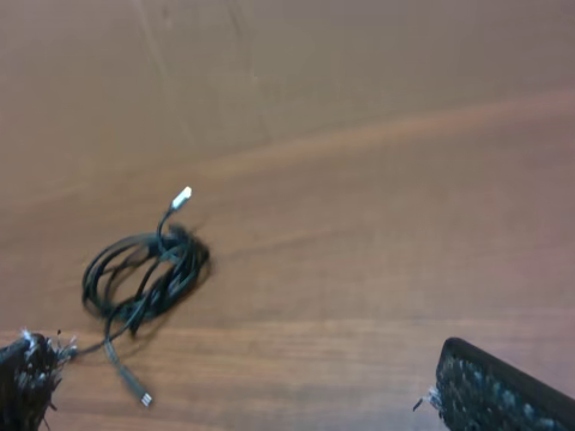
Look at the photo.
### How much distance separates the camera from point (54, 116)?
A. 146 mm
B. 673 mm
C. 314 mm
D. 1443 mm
B.

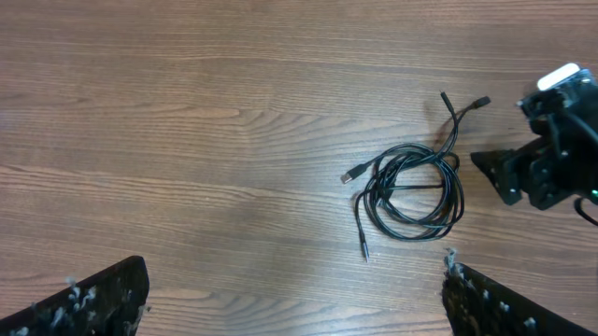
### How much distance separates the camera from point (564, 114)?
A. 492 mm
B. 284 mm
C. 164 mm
B.

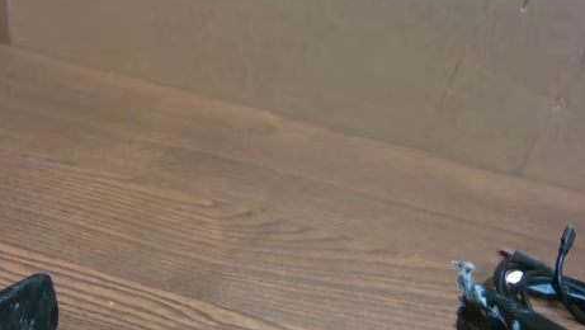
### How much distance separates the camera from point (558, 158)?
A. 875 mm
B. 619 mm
B.

